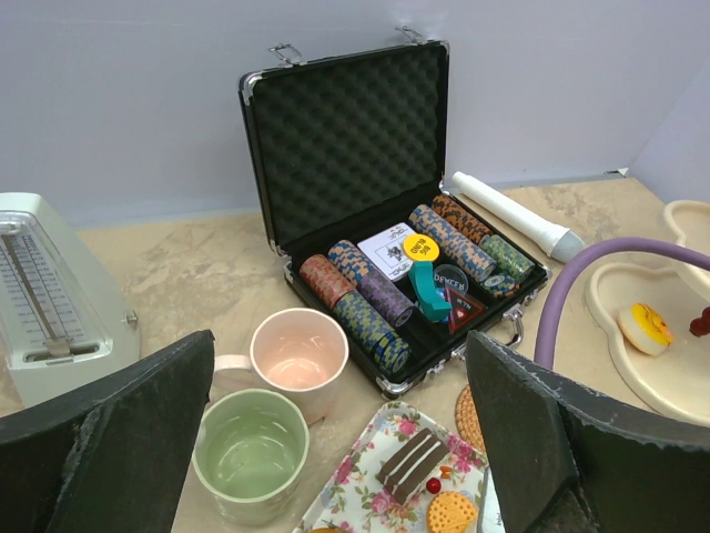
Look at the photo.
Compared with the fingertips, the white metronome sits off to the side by 9.3 inches left.
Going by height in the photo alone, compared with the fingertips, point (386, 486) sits lower.
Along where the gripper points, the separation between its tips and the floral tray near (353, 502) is 0.8 inches.
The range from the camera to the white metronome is 14.0 inches.
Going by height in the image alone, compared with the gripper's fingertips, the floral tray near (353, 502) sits lower.
